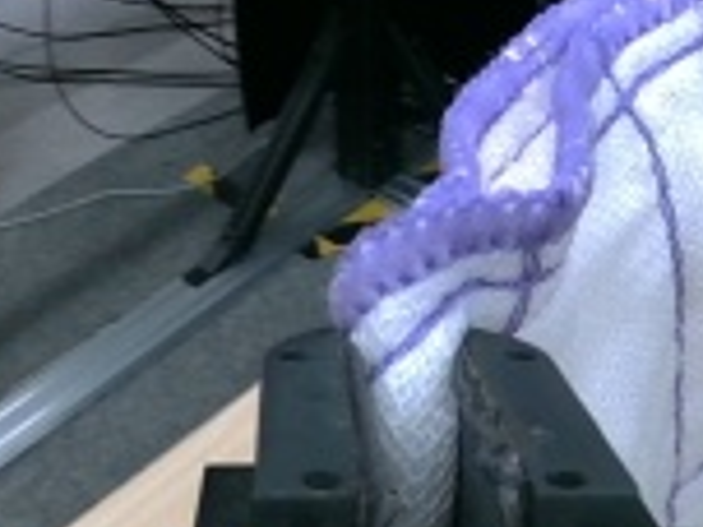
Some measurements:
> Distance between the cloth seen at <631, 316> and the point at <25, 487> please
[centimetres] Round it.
121 cm
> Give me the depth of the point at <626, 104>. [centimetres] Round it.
14 cm
